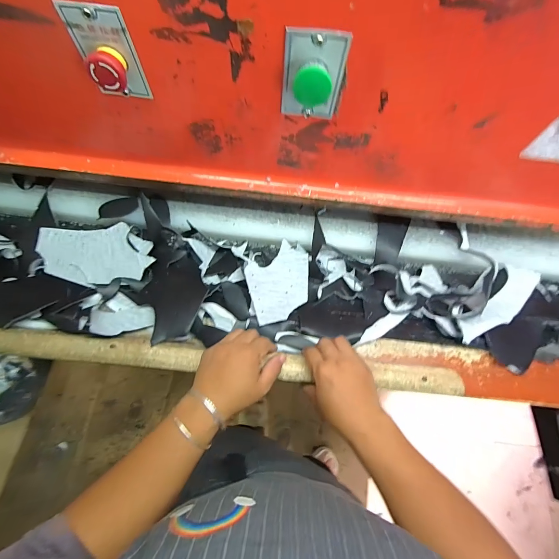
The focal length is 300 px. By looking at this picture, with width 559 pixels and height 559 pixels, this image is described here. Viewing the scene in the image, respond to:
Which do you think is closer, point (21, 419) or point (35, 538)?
point (35, 538)

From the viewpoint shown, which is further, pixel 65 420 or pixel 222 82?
pixel 65 420

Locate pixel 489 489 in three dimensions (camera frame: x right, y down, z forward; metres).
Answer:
(0.923, 0.923, 1.328)

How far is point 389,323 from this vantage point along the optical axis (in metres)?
0.479

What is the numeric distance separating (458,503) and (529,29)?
449 mm

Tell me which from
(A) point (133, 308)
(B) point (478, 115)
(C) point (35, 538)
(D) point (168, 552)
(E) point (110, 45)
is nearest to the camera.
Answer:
(D) point (168, 552)

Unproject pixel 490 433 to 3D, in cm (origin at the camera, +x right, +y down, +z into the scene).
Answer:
(94.1, 68.8, 134.4)

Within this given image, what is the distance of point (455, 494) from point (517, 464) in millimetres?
1435

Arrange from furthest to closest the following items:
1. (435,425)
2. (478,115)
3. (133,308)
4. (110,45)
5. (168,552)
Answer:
(435,425), (133,308), (478,115), (110,45), (168,552)

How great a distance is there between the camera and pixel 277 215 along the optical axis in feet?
1.706

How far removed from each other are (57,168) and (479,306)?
69.1cm

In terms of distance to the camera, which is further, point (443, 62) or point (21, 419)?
point (21, 419)

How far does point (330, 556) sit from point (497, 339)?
42.6cm

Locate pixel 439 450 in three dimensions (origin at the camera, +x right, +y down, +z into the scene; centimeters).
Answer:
(73.4, 78.2, 138.2)

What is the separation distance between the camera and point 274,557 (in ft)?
0.620

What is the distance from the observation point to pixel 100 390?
3.970ft

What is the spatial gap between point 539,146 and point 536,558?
180.3 centimetres

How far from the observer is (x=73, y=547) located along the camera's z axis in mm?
258

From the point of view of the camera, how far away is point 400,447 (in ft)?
1.096

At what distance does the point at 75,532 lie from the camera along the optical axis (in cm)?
26.8

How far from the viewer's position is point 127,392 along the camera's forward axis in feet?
4.053

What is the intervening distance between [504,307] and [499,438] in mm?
1234

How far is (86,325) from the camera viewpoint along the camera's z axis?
1.308ft
